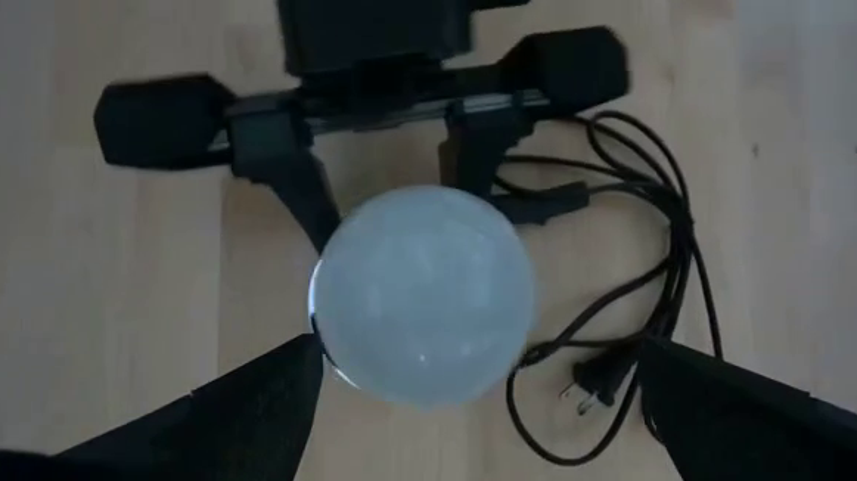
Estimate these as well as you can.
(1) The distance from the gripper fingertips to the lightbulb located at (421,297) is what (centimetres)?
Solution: 2.0cm.
